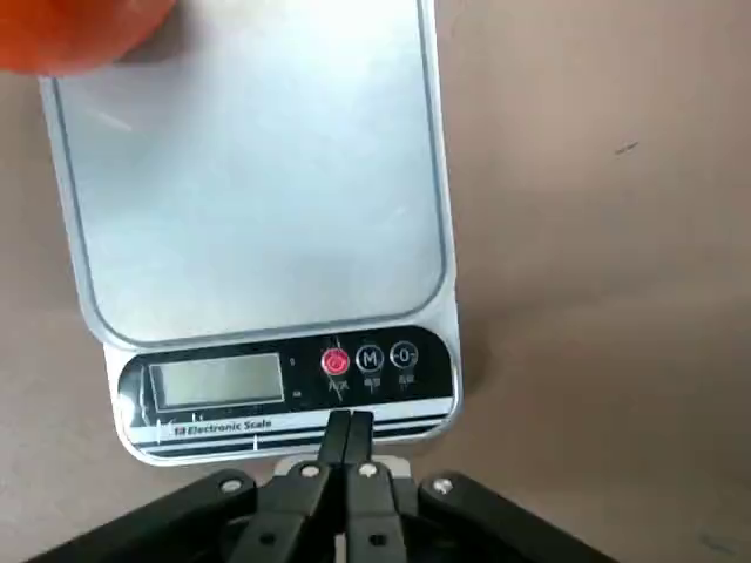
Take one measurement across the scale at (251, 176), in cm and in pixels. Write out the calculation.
Actual size ≈ 14.3 cm
Edge pixels: (70, 242), (448, 207)
Size in the image = √((448 - 70)² + (242 - 207)²) = 380 px
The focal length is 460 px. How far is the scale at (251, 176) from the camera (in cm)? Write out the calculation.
Depth = focal length · actual size / size in the image = 460 · 14.3 / 380 = 17.3 cm
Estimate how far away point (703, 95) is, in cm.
20.9
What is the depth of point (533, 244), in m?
0.212
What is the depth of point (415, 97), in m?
0.170
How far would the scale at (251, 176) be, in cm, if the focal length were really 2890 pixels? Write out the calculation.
Depth = focal length · actual size / size in the image = 2890 · 14.3 / 380 = 108.8 cm
